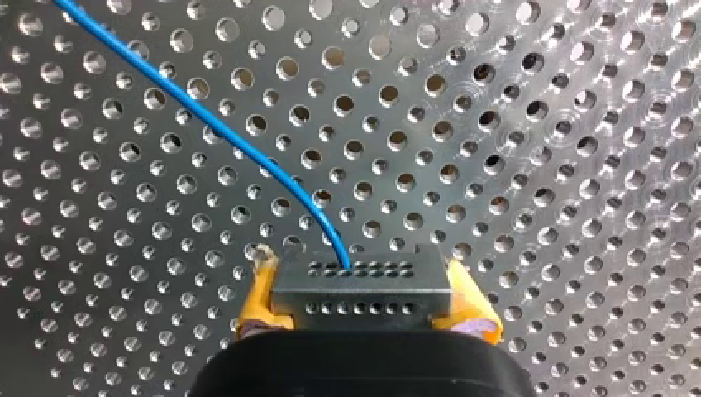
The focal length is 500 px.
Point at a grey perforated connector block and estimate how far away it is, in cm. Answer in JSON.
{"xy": [382, 295], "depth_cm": 12.0}
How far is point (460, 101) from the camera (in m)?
0.218
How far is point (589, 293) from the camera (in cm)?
24.8
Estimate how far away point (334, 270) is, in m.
0.128
